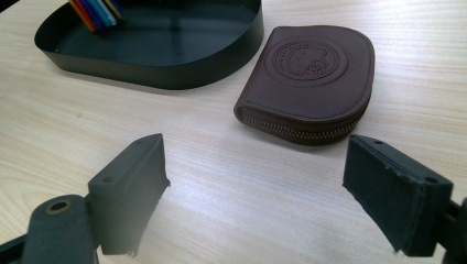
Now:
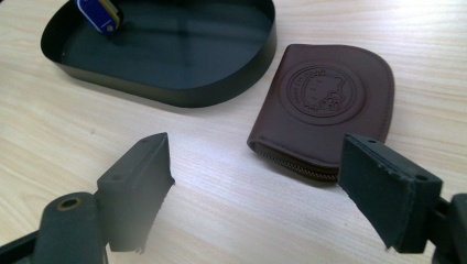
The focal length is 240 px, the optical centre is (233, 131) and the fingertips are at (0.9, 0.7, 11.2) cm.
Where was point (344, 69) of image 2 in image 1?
[327, 43]
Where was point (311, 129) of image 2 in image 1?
[296, 91]
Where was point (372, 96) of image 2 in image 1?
[354, 61]
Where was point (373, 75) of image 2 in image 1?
[355, 46]
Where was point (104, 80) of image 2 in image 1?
[94, 67]
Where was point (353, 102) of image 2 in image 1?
[336, 67]
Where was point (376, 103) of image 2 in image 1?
[358, 67]
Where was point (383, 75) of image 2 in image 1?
[364, 45]
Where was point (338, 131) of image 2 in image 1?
[323, 91]
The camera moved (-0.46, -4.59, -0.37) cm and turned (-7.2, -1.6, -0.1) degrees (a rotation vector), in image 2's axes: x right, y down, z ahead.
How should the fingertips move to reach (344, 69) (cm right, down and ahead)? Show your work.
In image 1: (327, 43)
Lens distortion: small
Corrected for the turn = (327, 43) rotated by (7.2, 1.6, 0.1) degrees = (341, 6)
Disparity in y = 6 - 69 = -63 px
Pixels from centre = 6 - 131 = -125 px
Depth = (focal length × move down - pixels from centre × move ahead) / disparity = (240 × (-4.59) - (-125) × (-0.37)) / (-63) = (-1101.6 - 46.25) / (-63) = -1147.85 / (-63) = 18.2 cm
Right of the camera ≈ 8.6 cm
Down from the camera ≈ -4.8 cm
Offset = (right, down, depth) - fingertips = (8.6, -4.8, 18.2) - (0.9, 0.7, 11.2) = (7.7, -5.5, 7.0) cm
Would closing now pinch that exact spot? no
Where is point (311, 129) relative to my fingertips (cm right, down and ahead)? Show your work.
In image 1: (296, 91)
Lens distortion: small
Corrected for the turn = (296, 91) rotated by (7.2, 1.6, 0.1) degrees = (305, 59)
Disparity in y = 59 - 129 = -70 px
Pixels from centre = 59 - 131 = -72 px
Depth = (focal length × move down - pixels from centre × move ahead) / disparity = (240 × (-4.59) - (-72) × (-0.37)) / (-70) = (-1101.6 - 26.64) / (-70) = -1128.24 / (-70) = 16.1 cm
Right of the camera = (x - centre x) × depth / focal length = (311 - 233) × 16.1 / 240 = 5.2 cm
Down from the camera = (y - centre y) × depth / focal length = (129 - 131) × 16.1 / 240 = -0.1 cm
Offset = (right, down, depth) - fingertips = (5.2, -0.1, 16.1) - (0.9, 0.7, 11.2) = (4.3, -0.8, 4.9) cm
Would closing now pinch that exact spot? no
